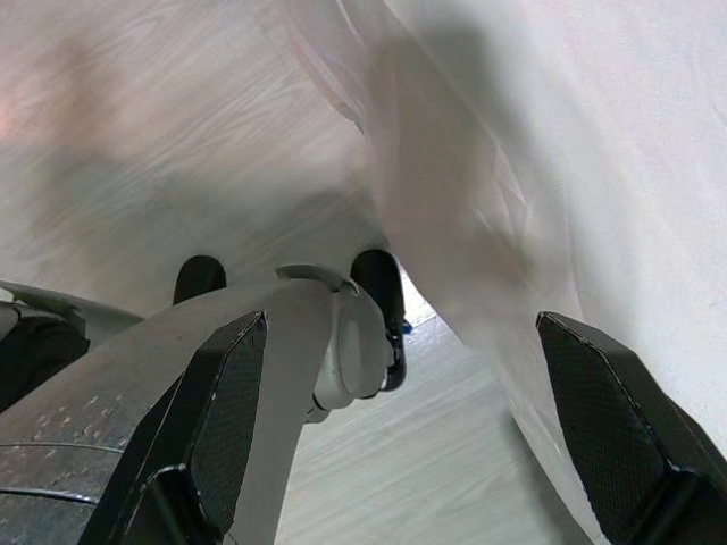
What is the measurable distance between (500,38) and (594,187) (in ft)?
0.18

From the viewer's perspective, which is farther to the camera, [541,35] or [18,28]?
[18,28]

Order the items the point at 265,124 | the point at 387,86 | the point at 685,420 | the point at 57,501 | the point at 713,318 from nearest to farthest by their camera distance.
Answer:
1. the point at 685,420
2. the point at 57,501
3. the point at 713,318
4. the point at 387,86
5. the point at 265,124

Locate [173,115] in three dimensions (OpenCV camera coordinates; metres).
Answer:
(-0.257, -0.202, 0.615)

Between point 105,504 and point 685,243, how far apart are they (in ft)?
0.50

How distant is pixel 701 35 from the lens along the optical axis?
12.5 cm

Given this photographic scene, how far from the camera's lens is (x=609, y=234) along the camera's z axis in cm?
14.4

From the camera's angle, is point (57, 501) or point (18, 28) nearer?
point (57, 501)

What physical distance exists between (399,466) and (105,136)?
614 mm

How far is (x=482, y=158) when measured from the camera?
17.3 centimetres

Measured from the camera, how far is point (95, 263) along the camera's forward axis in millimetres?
648

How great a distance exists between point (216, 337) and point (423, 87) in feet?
0.44

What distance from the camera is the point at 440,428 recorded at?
632 mm

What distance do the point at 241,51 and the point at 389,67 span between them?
474 millimetres

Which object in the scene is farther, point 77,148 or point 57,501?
point 77,148

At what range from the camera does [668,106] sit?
0.421 feet

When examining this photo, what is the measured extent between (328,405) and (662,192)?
251mm

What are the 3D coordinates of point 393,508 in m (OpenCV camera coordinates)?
(0.042, 0.348, 0.650)

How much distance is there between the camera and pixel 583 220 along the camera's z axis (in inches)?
5.84

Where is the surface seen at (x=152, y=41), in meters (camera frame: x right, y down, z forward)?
(-0.282, -0.298, 0.607)

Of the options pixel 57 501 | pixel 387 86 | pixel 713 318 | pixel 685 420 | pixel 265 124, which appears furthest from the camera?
pixel 265 124

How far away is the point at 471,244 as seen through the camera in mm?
209

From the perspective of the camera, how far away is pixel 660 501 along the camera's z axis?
7.0 cm
